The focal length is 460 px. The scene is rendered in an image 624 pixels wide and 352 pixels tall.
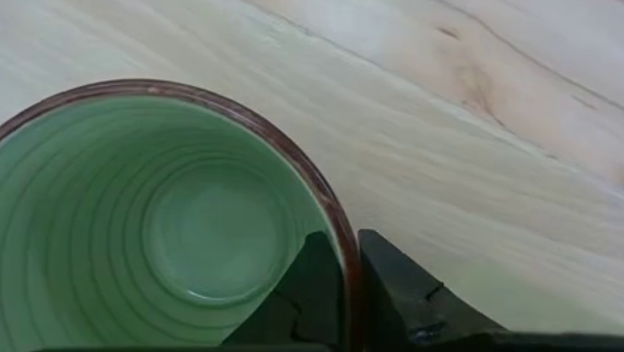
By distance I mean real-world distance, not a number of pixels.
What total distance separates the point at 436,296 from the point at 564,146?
1.008 ft

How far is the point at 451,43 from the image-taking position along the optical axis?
32.8cm

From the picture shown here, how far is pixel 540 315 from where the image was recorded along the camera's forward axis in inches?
7.71

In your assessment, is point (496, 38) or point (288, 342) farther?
point (496, 38)

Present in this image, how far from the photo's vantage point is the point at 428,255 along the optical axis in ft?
0.639

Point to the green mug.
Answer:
(150, 239)

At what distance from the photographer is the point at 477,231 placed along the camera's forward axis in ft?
0.632

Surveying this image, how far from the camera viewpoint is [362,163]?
0.627 ft

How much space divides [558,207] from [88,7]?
8.34 inches

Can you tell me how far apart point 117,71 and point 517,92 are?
267mm

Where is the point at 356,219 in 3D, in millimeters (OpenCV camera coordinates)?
(18, 18, 194)

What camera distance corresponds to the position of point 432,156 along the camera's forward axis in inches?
7.46

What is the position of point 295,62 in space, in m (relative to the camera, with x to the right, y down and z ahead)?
(-0.007, -0.046, 0.187)

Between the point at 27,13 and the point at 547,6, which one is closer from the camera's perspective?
the point at 27,13

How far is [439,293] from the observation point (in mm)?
73

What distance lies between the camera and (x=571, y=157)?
1.092 ft

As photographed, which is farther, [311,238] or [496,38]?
[496,38]

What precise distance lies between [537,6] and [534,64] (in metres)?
0.040
